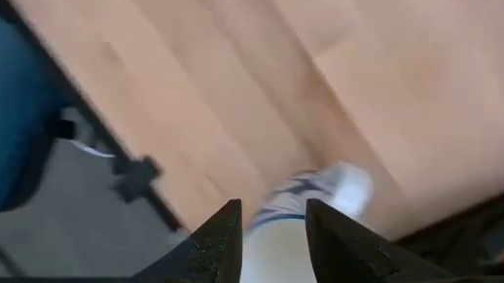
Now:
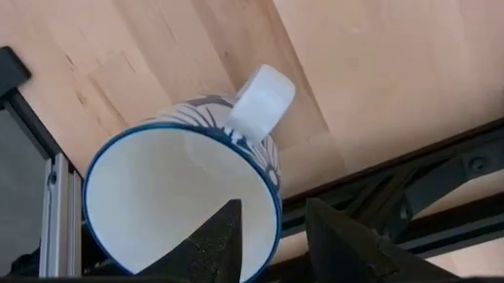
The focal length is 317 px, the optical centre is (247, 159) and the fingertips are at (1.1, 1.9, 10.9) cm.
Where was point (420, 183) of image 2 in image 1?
[493, 230]
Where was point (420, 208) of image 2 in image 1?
[499, 252]
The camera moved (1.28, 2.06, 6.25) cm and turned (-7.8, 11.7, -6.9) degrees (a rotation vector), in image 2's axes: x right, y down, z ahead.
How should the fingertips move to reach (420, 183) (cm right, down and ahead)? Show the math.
In image 1: (493, 230)
Lens distortion: small
With the camera's turn undone = (493, 230) rotated by (7.8, -11.7, 6.9) degrees = (392, 201)
Parallax in x = 392 - 420 = -28 px
Pixels from centre = 392 - 247 = 145 px
Depth = (focal length * move right - pixels from centre * move ahead) / parallax = (317 * 1.28 - 145 * 6.25) / (-28) = (405.76 - 906.25) / (-28) = -500.49 / (-28) = 17.9 cm
Right of the camera = (x - centre x) * depth / focal length = (420 - 247) * 17.9 / 317 = 9.8 cm
Down from the camera = (y - centre y) * depth / focal length = (183 - 159) * 17.9 / 317 = 1.4 cm
Offset = (right, down, depth) - fingertips = (9.8, 1.4, 17.9) - (1.1, 1.9, 10.9) = (8.7, -0.5, 7.0) cm
Between the fingers? no
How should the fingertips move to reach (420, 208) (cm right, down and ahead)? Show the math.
In image 1: (499, 252)
Lens distortion: small
With the camera's turn undone = (499, 252) rotated by (7.8, -11.7, 6.9) degrees = (393, 220)
Parallax in x = 393 - 420 = -27 px
Pixels from centre = 393 - 247 = 146 px
Depth = (focal length * move right - pixels from centre * move ahead) / parallax = (317 * 1.28 - 146 * 6.25) / (-27) = (405.76 - 912.5) / (-27) = -506.74 / (-27) = 18.8 cm
Right of the camera ≈ 10.5 cm
Down from the camera ≈ 3.0 cm
Offset = (right, down, depth) - fingertips = (10.5, 3.0, 18.8) - (1.1, 1.9, 10.9) = (9.4, 1.1, 7.9) cm
Between the fingers? no
